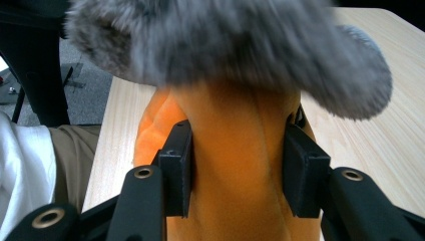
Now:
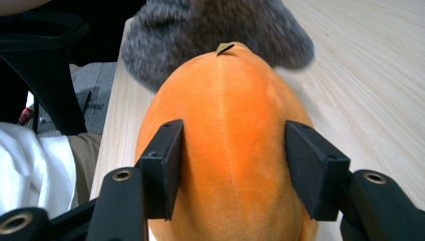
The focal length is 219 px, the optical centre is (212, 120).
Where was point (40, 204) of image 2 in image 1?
[9, 212]
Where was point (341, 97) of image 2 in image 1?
[355, 137]
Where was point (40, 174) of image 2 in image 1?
[13, 174]
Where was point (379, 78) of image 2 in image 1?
[391, 121]
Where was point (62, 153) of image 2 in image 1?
[41, 148]
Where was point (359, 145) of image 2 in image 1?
hidden
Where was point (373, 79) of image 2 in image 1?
[385, 121]
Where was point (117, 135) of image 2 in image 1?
[115, 146]
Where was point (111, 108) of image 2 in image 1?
[109, 111]
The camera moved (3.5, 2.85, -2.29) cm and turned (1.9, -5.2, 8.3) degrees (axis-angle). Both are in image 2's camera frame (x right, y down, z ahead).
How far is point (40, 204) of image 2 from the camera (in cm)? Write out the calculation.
Match in image 1: (9, 212)
Lens distortion: small
Without the rotation = (9, 212) rotated by (-1.9, 5.2, -8.3) degrees = (55, 239)
Shift in y = 239 - 204 = 35 px
Pixels from centre = 239 - 120 = 119 px
Depth = (focal length * move down - pixels from centre * move ahead) / shift = (219 * 2.85 - 119 * (-2.29)) / 35 = (624.15 - (-272.51)) / 35 = 896.66 / 35 = 25.6 cm
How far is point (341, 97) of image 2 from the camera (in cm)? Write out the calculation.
Match in image 1: (355, 137)
Lens distortion: small
Without the rotation = (355, 137) rotated by (-1.9, 5.2, -8.3) degrees = (387, 122)
Shift in x = 387 - 341 = 46 px
Pixels from centre = 387 - 212 = 175 px
Depth = (focal length * move right - pixels from centre * move ahead) / shift = (219 * 3.5 - 175 * (-2.29)) / 46 = (766.5 - (-400.75)) / 46 = 1167.25 / 46 = 25.4 cm
